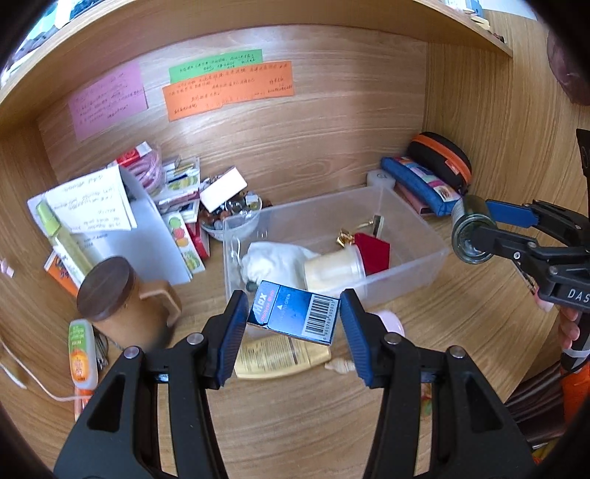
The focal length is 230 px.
If you measured straight from the cream jar at (332, 271) to the yellow tube at (280, 356) with a ruler, what would you get? Tell me briefly.
Answer:
Approximately 11 centimeters.
How far does the white cloth pouch at (273, 258) lie from the point of view of this shot? Tell me briefly.
Answer:
28 centimeters or so.
How far is the brown lidded mug at (118, 295) from me, looking through this camera? Answer in a sentence.
Answer:
The camera is 17 centimeters from the brown lidded mug at (118, 295).
How far back from the lens is the barcode at (319, 317)? Tell me briefly.
Answer:
Looks like 11 centimeters.
How far is the barcode at (319, 317) from the white cloth pouch at (273, 258)? Answer in a sentence.
Answer:
I get 17 centimeters.
Does the yellow tube at (280, 356) appear closer to the camera than the red box at (374, 251) in this picture? True or false?
Answer:
True.
